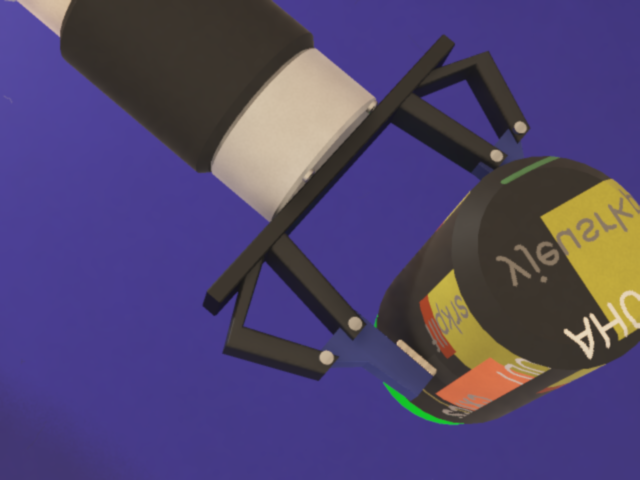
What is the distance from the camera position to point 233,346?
0.358 metres

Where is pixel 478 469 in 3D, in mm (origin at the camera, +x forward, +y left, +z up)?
(731, -103, -149)

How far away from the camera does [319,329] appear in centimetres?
74.3

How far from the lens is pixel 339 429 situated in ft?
2.410

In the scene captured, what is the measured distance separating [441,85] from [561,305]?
0.118 m

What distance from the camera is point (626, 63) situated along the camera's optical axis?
767 mm

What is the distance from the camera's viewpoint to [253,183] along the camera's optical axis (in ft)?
1.225

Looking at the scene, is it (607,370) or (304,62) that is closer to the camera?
(304,62)

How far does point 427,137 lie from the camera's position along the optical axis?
0.402m

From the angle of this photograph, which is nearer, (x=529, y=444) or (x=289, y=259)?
(x=289, y=259)

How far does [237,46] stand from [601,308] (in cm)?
14.1

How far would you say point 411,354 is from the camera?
370 millimetres

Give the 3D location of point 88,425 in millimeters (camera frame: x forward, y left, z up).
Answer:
(735, 151, -121)

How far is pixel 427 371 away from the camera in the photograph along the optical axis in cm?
36.9

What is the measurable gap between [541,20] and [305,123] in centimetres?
45.1

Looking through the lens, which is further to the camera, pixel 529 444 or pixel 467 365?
pixel 529 444

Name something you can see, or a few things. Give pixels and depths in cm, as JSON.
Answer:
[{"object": "jar", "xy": [519, 290], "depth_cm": 32.2}]

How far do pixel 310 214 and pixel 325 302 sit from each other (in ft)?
1.276
